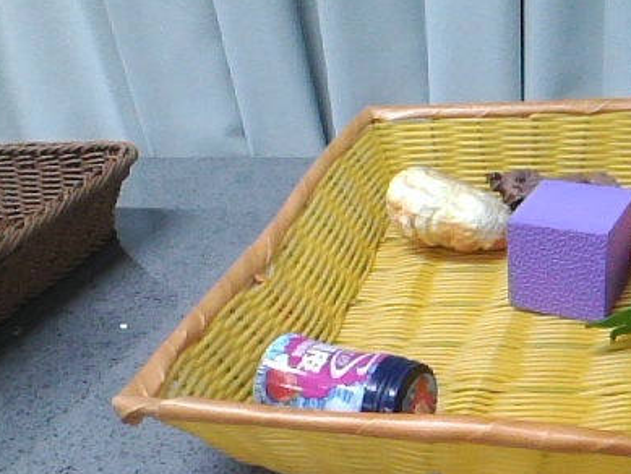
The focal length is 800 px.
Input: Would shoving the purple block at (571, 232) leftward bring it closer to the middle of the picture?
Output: Yes
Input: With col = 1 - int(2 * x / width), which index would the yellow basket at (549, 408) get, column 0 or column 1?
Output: Column 0
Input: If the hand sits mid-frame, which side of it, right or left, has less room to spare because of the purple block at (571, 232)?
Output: Right
